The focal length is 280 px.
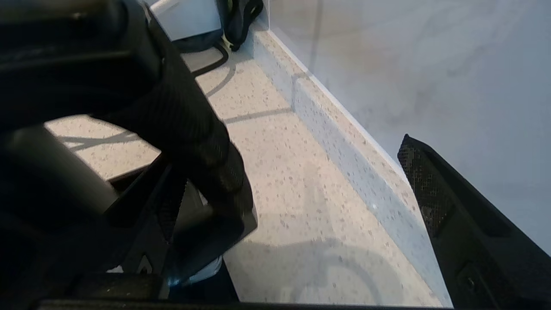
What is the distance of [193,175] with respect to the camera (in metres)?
0.105

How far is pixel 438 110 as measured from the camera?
0.578ft

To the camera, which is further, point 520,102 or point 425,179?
point 520,102

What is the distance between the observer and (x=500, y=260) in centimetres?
6.5

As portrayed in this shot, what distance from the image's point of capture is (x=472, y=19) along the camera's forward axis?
14.0 cm

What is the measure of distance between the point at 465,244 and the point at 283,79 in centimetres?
27.7

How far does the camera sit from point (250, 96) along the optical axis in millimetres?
336

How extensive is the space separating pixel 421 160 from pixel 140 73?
95mm

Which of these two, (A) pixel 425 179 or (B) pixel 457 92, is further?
(B) pixel 457 92

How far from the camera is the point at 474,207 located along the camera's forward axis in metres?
0.079

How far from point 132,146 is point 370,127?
0.758 ft

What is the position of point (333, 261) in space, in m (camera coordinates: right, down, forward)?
(0.041, 0.078, 0.205)

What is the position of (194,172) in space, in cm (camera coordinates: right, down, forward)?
(-3.1, 0.6, 10.3)

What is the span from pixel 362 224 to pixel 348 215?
0.043ft

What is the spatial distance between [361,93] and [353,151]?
5.0cm

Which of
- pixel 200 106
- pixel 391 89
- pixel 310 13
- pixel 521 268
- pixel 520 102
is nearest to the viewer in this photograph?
pixel 521 268

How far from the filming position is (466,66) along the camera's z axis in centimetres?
15.1

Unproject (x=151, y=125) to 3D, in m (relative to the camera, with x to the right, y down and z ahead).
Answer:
(-0.036, -0.009, 0.078)

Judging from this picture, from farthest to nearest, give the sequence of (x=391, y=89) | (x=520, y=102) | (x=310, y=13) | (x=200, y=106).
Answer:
1. (x=310, y=13)
2. (x=391, y=89)
3. (x=520, y=102)
4. (x=200, y=106)

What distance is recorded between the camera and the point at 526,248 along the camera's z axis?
6.7cm

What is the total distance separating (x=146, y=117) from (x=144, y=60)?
0.63 inches

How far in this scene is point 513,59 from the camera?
0.130m

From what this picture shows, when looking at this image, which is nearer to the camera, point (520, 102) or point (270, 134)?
point (520, 102)
